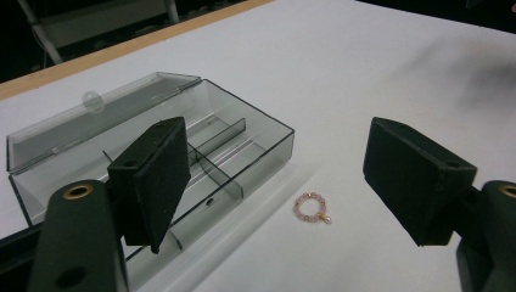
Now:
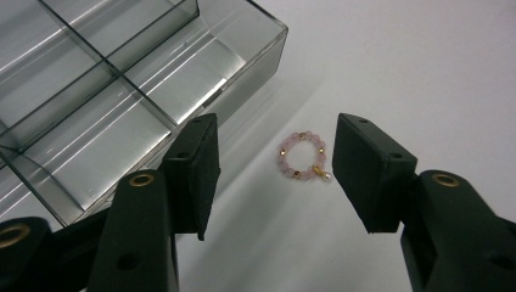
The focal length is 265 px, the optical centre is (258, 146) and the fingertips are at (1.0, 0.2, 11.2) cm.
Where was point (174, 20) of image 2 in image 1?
[229, 133]
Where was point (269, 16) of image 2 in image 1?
[284, 125]
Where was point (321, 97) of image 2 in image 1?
[322, 173]
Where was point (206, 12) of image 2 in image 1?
[249, 128]
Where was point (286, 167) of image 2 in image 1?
[300, 213]
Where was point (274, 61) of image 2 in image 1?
[288, 150]
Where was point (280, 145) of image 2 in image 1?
[295, 201]
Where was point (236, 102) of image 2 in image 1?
[264, 177]
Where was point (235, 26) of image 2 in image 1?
[265, 133]
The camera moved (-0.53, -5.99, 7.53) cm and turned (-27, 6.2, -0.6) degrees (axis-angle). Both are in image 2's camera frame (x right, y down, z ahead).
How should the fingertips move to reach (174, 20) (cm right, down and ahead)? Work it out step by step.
Match in image 1: (229, 133)
Lens distortion: small
With the camera's turn undone = (229, 133) rotated by (27, -6.2, 0.6) degrees = (193, -8)
Parallax in y = -8 - 20 = -28 px
Pixels from centre = -8 - 146 = -154 px
Depth = (focal length × move down - pixels from centre × move ahead) / parallax = (265 × (-5.99) - (-154) × 7.53) / (-28) = (-1587.35 - (-1159.62)) / (-28) = -427.73 / (-28) = 15.3 cm
Right of the camera = (x - centre x) × depth / focal length = (174 - 258) × 15.3 / 265 = -4.8 cm
Down from the camera = (y - centre y) × depth / focal length = (20 - 146) × 15.3 / 265 = -7.3 cm
Offset = (right, down, depth) - fingertips = (-4.8, -7.3, 15.3) - (1.0, 0.2, 11.2) = (-5.8, -7.5, 4.1) cm
Between the fingers? no
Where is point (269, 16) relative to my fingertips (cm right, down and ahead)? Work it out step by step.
Match in image 1: (284, 125)
Lens distortion: small
With the camera's turn undone = (284, 125) rotated by (27, -6.2, 0.6) degrees = (258, -16)
Parallax in y = -16 - 16 = -32 px
Pixels from centre = -16 - 146 = -162 px
Depth = (focal length × move down - pixels from centre × move ahead) / parallax = (265 × (-5.99) - (-162) × 7.53) / (-32) = (-1587.35 - (-1219.86)) / (-32) = -367.49 / (-32) = 11.5 cm
Right of the camera = (x - centre x) × depth / focal length = (269 - 258) × 11.5 / 265 = 0.5 cm
Down from the camera = (y - centre y) × depth / focal length = (16 - 146) × 11.5 / 265 = -5.6 cm
Offset = (right, down, depth) - fingertips = (0.5, -5.6, 11.5) - (1.0, 0.2, 11.2) = (-0.5, -5.8, 0.3) cm
Between the fingers? no
